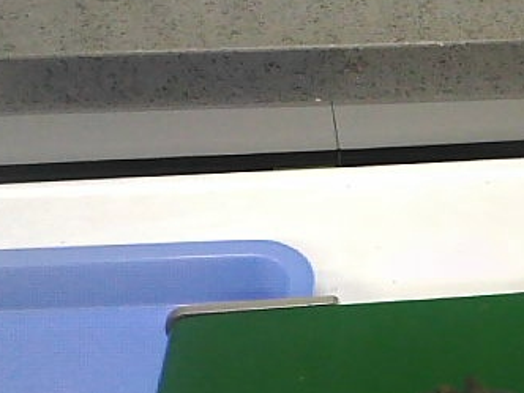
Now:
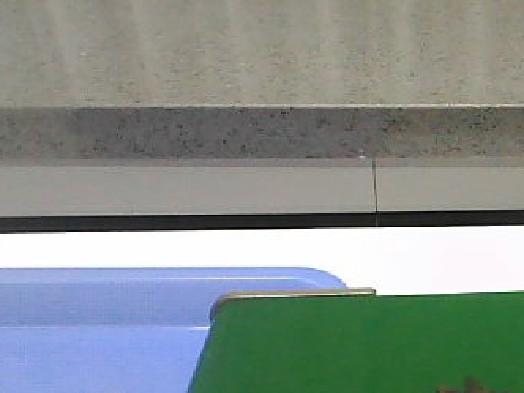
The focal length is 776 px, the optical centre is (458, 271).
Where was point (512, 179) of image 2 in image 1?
[481, 115]
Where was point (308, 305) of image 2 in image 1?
[267, 320]
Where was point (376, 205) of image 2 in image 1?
[337, 143]
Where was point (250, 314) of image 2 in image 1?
[207, 336]
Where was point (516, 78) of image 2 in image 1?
out of view
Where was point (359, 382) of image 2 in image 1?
out of view
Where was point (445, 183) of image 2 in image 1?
[410, 122]
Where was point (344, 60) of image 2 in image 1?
out of view
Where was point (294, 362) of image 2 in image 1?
out of view
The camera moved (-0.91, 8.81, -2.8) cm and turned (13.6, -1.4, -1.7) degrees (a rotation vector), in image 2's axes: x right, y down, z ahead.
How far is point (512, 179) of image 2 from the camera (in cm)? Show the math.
Match in image 1: (481, 115)
Lens distortion: small
Corrected for the turn = (481, 115) rotated by (-13.6, 1.4, 1.7) degrees = (501, 302)
Disparity in y = 302 - 179 = 123 px
Pixels from centre = 302 - 271 = 31 px
Depth = (focal length * move down - pixels from centre * move ahead) / disparity = (776 * 8.81 - 31 * (-2.8)) / 123 = (6836.56 - (-86.8)) / 123 = 6923.36 / 123 = 56.3 cm
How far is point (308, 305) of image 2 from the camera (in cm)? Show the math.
Match in image 1: (267, 320)
Lens distortion: small
Corrected for the turn = (267, 320) rotated by (-13.6, 1.4, 1.7) degrees = (275, 505)
Disparity in y = 505 - 305 = 200 px
Pixels from centre = 505 - 271 = 234 px
Depth = (focal length * move down - pixels from centre * move ahead) / disparity = (776 * 8.81 - 234 * (-2.8)) / 200 = (6836.56 - (-655.2)) / 200 = 7491.76 / 200 = 37.5 cm
